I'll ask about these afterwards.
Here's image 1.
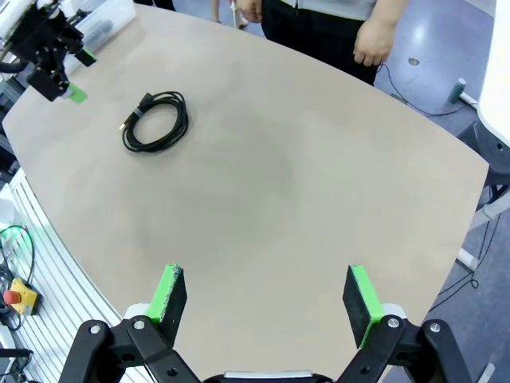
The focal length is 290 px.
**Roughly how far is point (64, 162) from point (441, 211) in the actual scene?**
around 74.7 centimetres

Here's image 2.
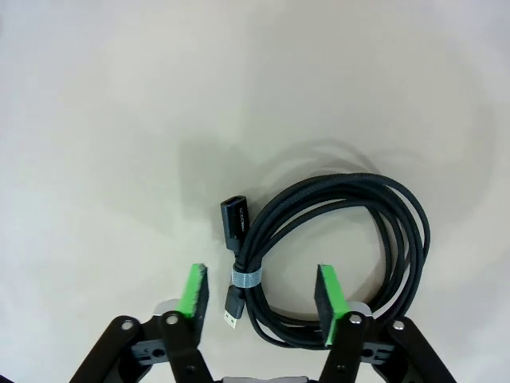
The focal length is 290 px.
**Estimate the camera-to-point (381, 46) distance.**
around 14.3 centimetres

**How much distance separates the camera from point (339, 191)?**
around 15.9 centimetres

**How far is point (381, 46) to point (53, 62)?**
around 20.9 centimetres

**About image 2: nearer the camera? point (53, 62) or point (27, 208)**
point (53, 62)

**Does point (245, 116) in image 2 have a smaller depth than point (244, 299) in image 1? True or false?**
true

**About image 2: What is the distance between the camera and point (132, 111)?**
around 15.7 centimetres

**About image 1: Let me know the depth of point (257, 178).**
around 46.0 centimetres

